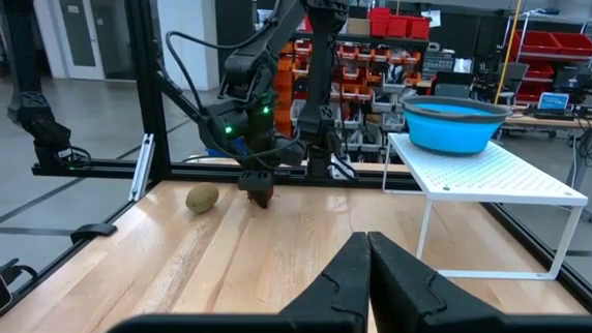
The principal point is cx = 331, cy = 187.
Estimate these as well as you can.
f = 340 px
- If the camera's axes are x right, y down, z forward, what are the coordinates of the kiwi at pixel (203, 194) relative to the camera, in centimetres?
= -24.2, 1.2, 62.5
